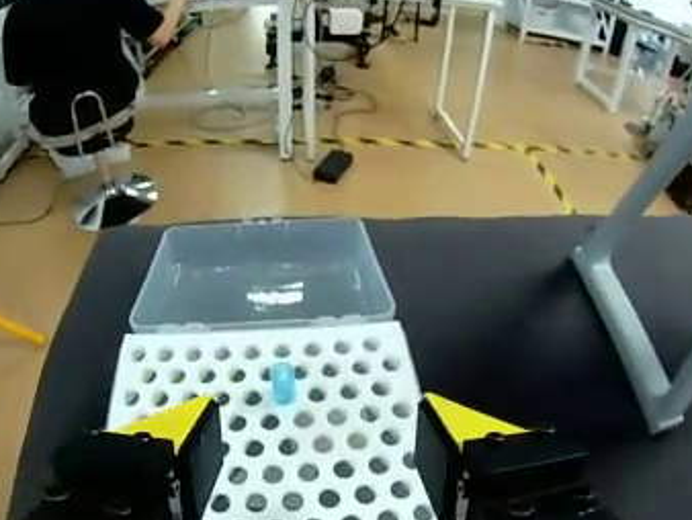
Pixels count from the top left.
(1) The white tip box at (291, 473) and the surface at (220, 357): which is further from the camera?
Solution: surface at (220, 357)
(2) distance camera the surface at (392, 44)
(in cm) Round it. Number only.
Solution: 317
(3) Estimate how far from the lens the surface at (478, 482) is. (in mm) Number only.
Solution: 78
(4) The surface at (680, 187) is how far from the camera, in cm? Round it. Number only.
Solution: 182
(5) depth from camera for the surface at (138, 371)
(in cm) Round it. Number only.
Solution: 17
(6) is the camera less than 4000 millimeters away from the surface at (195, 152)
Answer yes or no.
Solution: Yes
